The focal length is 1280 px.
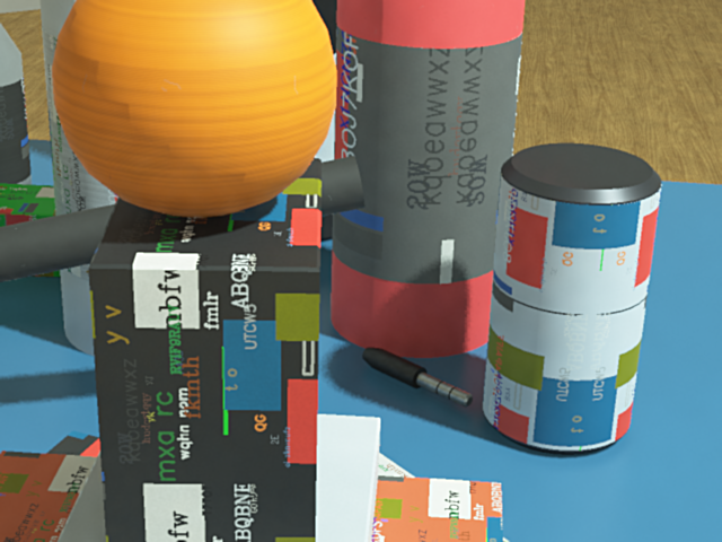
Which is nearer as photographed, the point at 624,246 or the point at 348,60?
the point at 624,246

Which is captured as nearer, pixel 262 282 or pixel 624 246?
pixel 262 282

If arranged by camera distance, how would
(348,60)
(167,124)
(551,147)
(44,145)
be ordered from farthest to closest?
(44,145) → (348,60) → (551,147) → (167,124)

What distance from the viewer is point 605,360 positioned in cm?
53.3

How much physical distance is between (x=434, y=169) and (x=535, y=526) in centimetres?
17.4

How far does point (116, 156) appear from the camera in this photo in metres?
0.30

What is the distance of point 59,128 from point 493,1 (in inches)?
8.06

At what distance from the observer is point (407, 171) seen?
0.59 metres

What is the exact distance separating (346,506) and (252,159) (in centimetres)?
12.7

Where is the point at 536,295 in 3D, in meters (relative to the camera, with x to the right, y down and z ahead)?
(0.072, 0.010, 0.525)

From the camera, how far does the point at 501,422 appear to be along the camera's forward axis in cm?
55.9

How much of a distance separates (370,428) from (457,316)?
214 mm

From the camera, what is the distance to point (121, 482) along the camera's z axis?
1.051 feet

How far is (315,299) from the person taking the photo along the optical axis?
0.987 ft

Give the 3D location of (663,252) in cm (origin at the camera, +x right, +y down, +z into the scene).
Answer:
(18.0, -1.1, 76.2)

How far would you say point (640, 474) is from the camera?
54.2cm

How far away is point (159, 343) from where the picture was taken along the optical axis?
30.5cm
